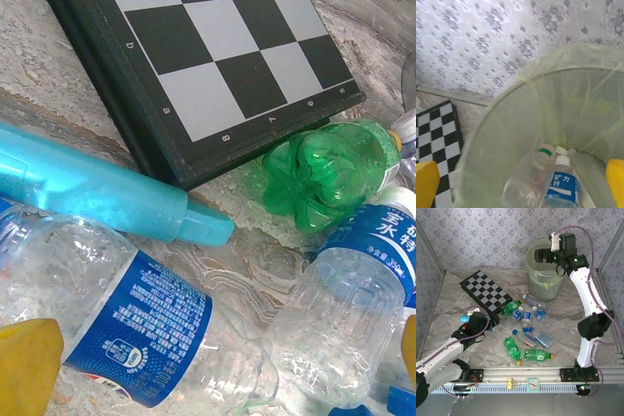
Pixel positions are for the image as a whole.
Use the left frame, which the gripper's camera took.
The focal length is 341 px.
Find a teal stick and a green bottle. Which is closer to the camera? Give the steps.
Teal stick: at (74, 183), depth ≈ 15.7 cm
Green bottle: at (325, 172), depth ≈ 18.8 cm
Comparison: 15.7 < 18.8
Answer: teal stick
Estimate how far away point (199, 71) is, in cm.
19.6
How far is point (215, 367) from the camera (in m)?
0.141
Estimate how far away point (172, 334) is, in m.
0.135
